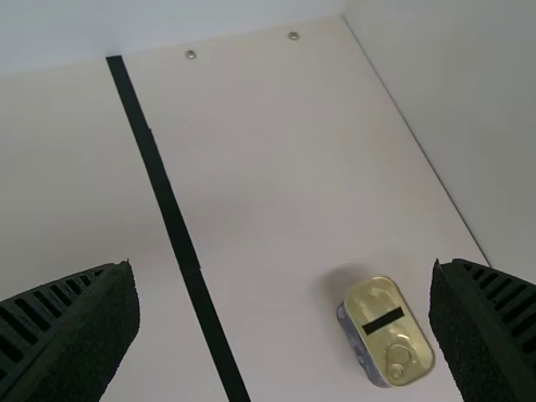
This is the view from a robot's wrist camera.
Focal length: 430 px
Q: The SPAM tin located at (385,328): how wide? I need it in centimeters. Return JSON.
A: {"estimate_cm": 6.5}
